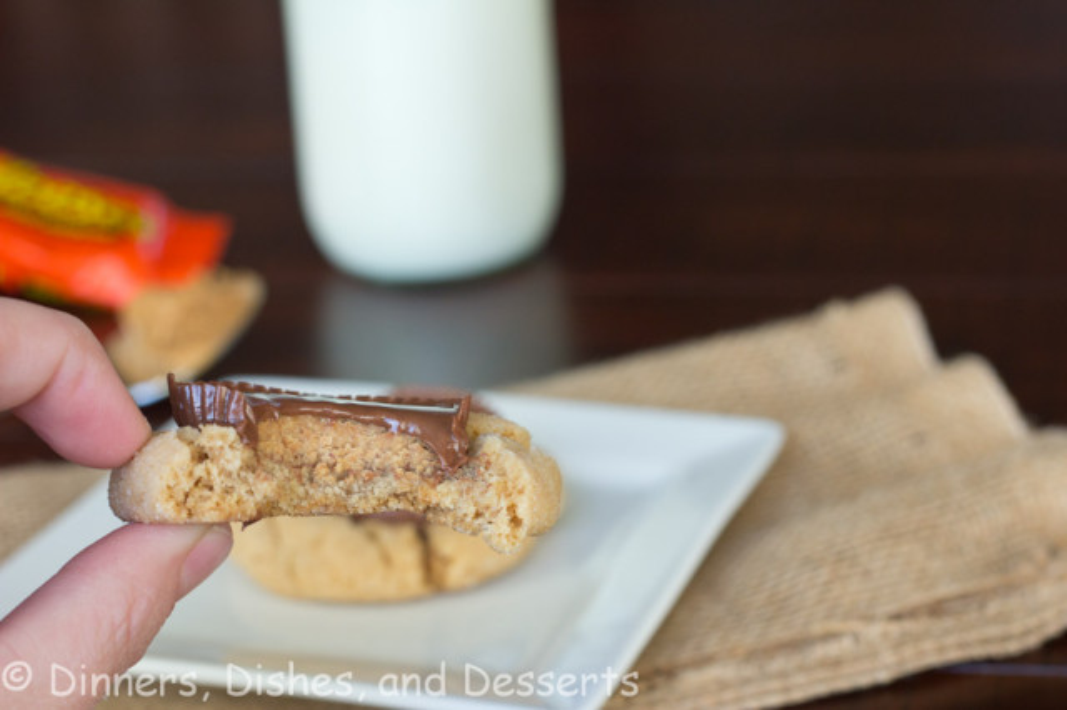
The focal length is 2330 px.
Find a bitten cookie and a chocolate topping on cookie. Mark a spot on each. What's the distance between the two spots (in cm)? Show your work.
Bitten cookie: pixel (337, 462), depth ≈ 35.0 cm
Chocolate topping on cookie: pixel (357, 409), depth ≈ 34.4 cm
Difference in the image plane ≈ 0.9 cm
Depth difference = 35.0 − 34.4 = 0.6 cm
Distance = √(difference in the image plane² + depth difference²) = √(0.9² + 0.6²) = 1.1 cm
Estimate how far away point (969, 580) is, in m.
0.438
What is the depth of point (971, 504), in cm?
46.3
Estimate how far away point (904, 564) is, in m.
0.445
